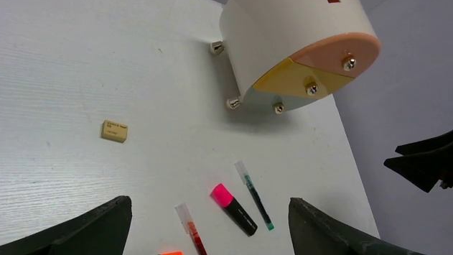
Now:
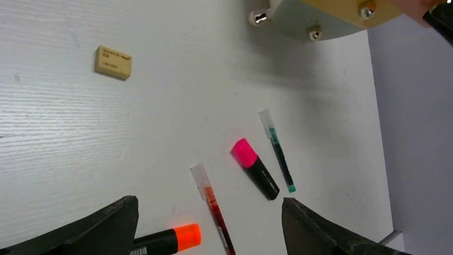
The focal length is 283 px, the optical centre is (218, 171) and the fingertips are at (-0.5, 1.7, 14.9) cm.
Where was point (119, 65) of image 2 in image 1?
[118, 132]
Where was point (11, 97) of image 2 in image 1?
[43, 156]
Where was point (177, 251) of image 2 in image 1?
out of view
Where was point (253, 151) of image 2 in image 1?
[229, 193]
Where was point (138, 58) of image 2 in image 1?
[134, 128]
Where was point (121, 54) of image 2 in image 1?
[120, 125]
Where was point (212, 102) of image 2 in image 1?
[193, 156]
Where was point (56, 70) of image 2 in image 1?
[74, 137]
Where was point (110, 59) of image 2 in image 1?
[112, 128]
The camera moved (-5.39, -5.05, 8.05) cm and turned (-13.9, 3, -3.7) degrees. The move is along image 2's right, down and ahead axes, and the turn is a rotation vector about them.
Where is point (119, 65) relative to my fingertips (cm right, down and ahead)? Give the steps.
Match in image 1: (118, 132)
Lens distortion: small, but there's too little parallax to triangulate reliably
Depth by eye ~ 27.9 cm
Right of the camera = (x - centre x) * depth / focal length = (119 - 218) * 27.9 / 283 = -9.8 cm
Down from the camera = (y - centre y) * depth / focal length = (65 - 171) * 27.9 / 283 = -10.5 cm
Offset = (right, down, depth) - fingertips = (-9.8, -10.5, 27.9) - (-0.5, 1.7, 14.9) = (-9.3, -12.2, 13.0) cm
Between the fingers? no
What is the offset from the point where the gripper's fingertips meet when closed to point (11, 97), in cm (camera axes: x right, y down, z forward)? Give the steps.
Match in image 1: (43, 156)
Lens distortion: small
Without the rotation = (43, 156) rotated by (13.9, -3, 3.7) degrees = (16, 70)
Disparity in y = 70 - 97 = -27 px
Pixels from centre = 70 - 171 = -101 px
Depth = (focal length * move down - pixels from centre * move ahead) / disparity = (283 * (-5.05) - (-101) * 8.05) / (-27) = (-1429.15 - (-813.05)) / (-27) = -616.1 / (-27) = 22.8 cm
Right of the camera ~ -17.0 cm
Down from the camera ~ -6.1 cm
Offset = (right, down, depth) - fingertips = (-17.0, -6.1, 22.8) - (-0.5, 1.7, 14.9) = (-16.5, -7.8, 7.9) cm
Between the fingers? no
